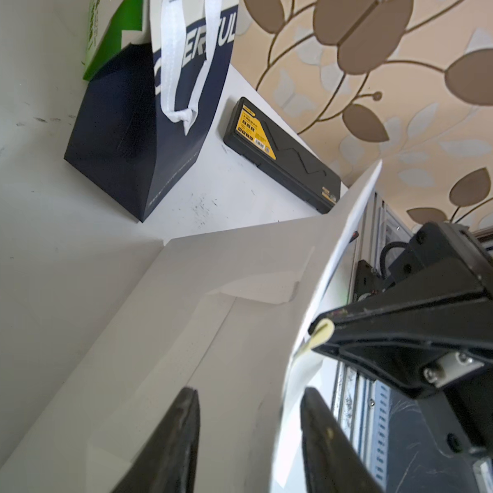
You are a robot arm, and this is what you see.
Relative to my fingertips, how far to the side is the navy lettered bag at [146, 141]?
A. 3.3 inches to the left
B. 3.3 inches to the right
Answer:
A.
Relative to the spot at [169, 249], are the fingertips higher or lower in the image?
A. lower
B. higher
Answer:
A.
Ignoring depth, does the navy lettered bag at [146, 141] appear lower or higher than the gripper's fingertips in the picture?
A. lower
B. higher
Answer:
B.
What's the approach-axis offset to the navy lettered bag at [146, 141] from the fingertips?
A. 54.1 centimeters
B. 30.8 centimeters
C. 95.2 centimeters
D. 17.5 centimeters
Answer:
D.
